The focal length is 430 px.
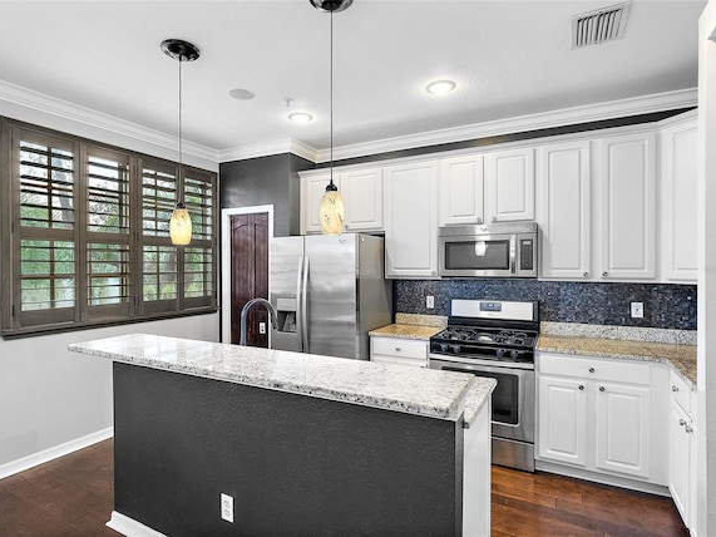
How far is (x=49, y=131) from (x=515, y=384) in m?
3.93

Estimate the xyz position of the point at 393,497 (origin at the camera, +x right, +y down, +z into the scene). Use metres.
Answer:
(0.12, 0.81, 1.53)

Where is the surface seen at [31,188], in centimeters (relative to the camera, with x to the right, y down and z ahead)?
(-237, -58, 306)

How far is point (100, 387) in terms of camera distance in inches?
141

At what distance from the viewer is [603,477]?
2.96m

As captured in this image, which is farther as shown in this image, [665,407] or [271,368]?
[665,407]

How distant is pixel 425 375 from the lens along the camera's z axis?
160 centimetres

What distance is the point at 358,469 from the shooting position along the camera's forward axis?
1.60m

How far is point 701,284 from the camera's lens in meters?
1.57

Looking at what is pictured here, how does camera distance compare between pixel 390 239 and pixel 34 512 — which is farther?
pixel 390 239

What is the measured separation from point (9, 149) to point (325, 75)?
226 cm

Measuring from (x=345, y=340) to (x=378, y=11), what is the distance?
2.38 meters

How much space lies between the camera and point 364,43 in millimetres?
2367

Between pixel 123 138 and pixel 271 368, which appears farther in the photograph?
pixel 123 138

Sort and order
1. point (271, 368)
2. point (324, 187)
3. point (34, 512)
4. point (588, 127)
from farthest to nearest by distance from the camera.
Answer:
point (324, 187) → point (588, 127) → point (34, 512) → point (271, 368)

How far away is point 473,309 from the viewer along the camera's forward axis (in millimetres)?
3834

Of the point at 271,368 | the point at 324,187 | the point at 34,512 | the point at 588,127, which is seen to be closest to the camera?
the point at 271,368

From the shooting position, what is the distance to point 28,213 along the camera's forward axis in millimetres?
3040

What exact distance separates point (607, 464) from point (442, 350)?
1.29 m

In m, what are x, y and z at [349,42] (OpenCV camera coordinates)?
(-0.05, -1.24, 2.36)

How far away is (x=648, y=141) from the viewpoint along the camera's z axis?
9.81 feet

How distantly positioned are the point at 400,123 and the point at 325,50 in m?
1.36

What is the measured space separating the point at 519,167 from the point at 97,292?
356 cm
